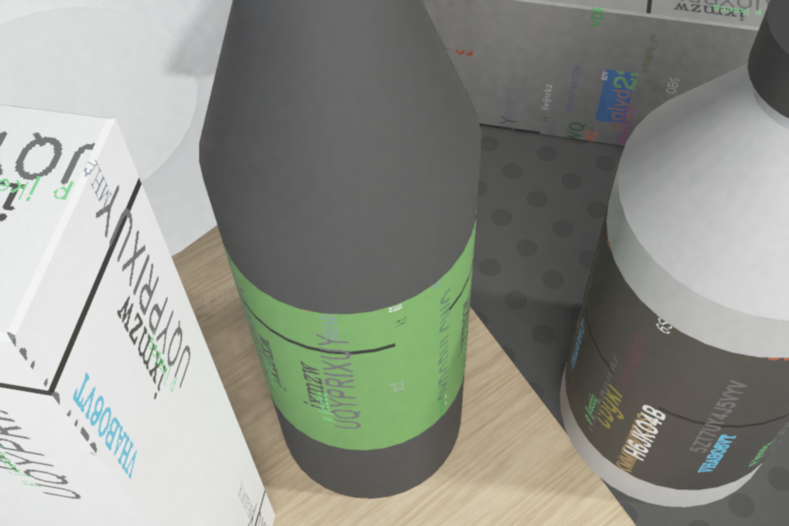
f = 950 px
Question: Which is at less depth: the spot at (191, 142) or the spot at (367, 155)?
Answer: the spot at (367, 155)

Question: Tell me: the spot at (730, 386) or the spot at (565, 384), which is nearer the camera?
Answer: the spot at (730, 386)

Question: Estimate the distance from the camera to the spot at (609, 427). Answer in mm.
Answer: 275 mm

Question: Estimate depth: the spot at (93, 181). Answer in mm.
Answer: 140 mm

